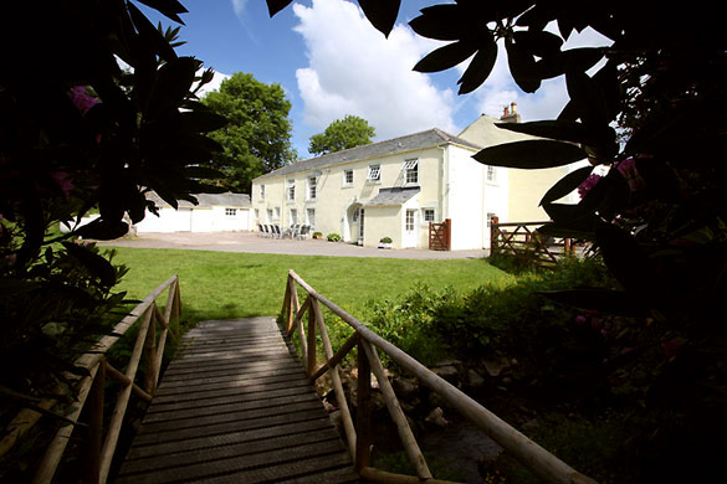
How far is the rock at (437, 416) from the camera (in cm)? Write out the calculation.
Edges: (424, 420), (448, 420)
True span ≈ 31.9 cm
Span in pixels = 448 - 424 = 24 px
Focal length ≈ 340 px
Depth = focal length × true span / span in pixels = 340 × 31.9 / 24 = 451.9 cm
